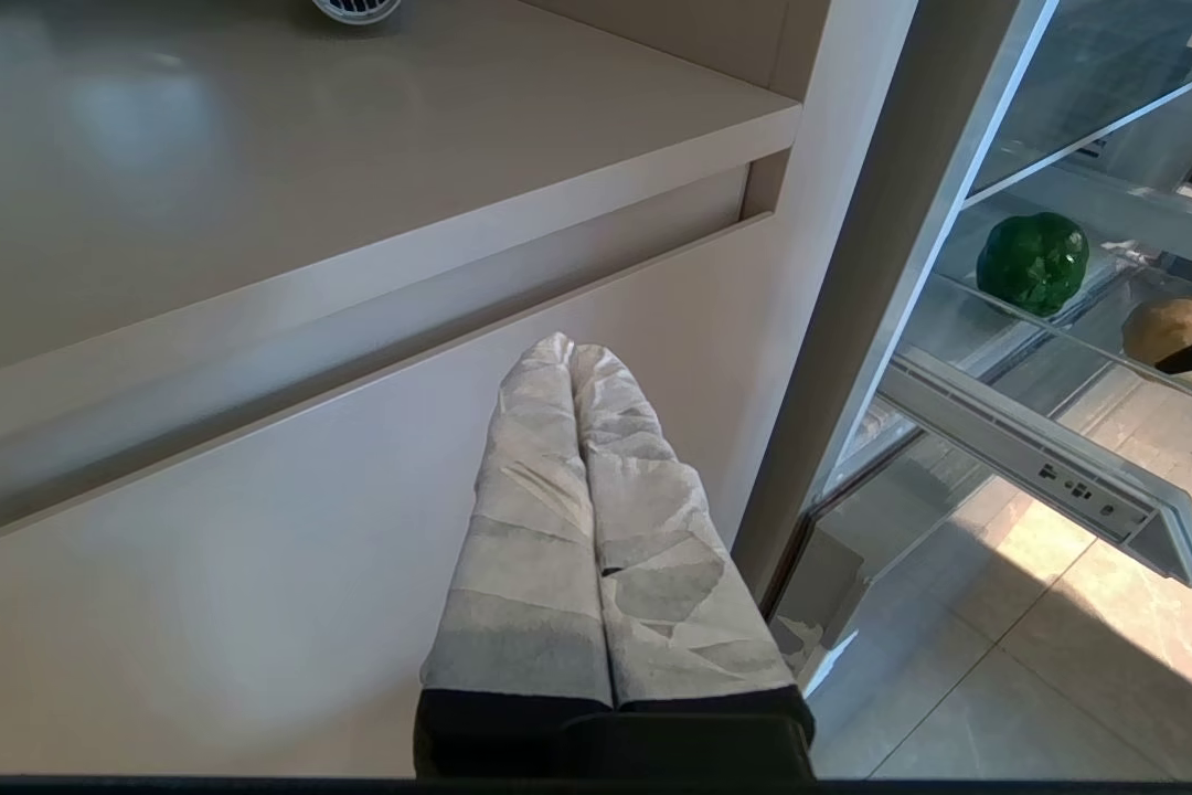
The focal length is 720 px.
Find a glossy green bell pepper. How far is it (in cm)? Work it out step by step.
Pixel: (1033, 263)
Edge pixels: (1014, 304), (1055, 214)
Span in the image = √((1055 − 1014)² + (304 − 214)²) = 99 px
Real span ≈ 8.1 cm
Depth = focal length × real span ÷ span in the image = 720 × 8.1 ÷ 99 = 58.9 cm
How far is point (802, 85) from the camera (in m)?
0.285
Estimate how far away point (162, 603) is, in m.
0.254
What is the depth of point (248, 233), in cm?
21.9
